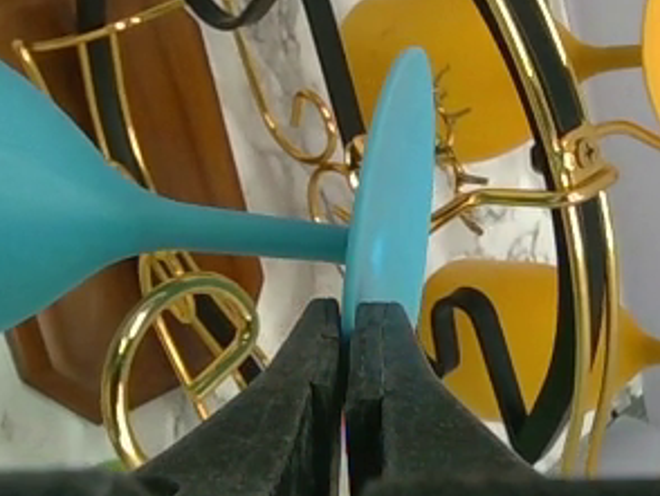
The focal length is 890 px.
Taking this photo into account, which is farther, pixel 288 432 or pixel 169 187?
pixel 169 187

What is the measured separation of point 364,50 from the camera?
37.6cm

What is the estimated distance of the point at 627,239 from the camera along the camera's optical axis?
0.720 m

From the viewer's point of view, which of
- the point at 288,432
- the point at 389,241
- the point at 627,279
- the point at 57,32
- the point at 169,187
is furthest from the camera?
the point at 627,279

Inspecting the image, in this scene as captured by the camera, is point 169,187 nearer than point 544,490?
No

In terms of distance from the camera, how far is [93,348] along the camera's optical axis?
1.454 ft

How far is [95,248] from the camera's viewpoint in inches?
6.65

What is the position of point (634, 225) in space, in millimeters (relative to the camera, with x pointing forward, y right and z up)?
(710, 250, 19)

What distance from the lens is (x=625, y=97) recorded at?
66.9 centimetres

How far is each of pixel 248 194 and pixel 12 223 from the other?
34.4 cm

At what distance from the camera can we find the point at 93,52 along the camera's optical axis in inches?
15.80

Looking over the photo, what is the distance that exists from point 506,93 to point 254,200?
20.4 cm

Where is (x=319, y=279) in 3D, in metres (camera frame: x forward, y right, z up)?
(0.541, -0.005, -0.019)

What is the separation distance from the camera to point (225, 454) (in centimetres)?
8.5

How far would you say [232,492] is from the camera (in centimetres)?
7.3

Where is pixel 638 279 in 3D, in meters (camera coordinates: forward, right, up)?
(0.730, 0.260, -0.026)

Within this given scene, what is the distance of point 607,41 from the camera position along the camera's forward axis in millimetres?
657

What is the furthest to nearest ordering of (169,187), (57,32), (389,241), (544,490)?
(169,187) → (57,32) → (389,241) → (544,490)

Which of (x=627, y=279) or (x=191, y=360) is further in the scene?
(x=627, y=279)

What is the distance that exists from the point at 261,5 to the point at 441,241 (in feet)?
1.059

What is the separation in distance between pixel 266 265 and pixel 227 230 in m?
0.346

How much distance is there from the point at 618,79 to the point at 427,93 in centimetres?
54.1
